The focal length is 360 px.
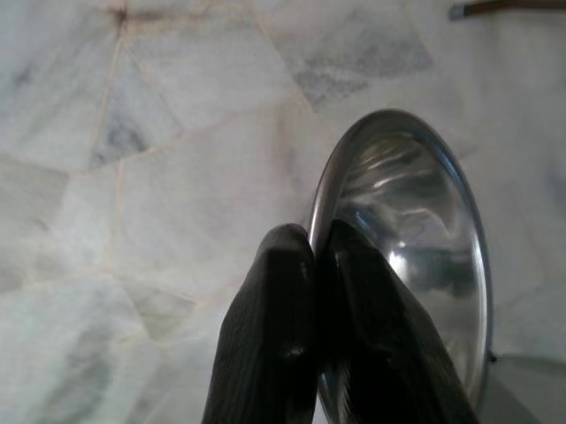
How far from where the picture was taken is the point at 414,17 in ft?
2.383

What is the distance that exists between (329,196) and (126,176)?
66.0 centimetres

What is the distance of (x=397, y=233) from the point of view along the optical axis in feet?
0.542

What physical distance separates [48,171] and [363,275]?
2.501 feet

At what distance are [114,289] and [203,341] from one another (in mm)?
191

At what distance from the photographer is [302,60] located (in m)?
0.683

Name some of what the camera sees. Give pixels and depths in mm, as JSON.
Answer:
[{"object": "shiny silver bowl", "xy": [416, 265], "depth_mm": 168}]

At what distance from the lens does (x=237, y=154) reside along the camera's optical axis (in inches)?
26.51

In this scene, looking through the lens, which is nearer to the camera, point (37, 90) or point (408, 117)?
point (408, 117)

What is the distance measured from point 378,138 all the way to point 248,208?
554mm

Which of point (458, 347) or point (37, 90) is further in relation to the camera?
point (37, 90)

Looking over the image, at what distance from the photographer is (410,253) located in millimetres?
168

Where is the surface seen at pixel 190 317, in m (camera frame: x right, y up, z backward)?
(-0.175, -0.195, -0.661)

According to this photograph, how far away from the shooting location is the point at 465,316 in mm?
164

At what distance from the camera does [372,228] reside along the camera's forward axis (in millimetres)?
159

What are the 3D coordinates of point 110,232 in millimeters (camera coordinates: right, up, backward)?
(-327, -39, -667)

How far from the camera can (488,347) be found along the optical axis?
161 millimetres
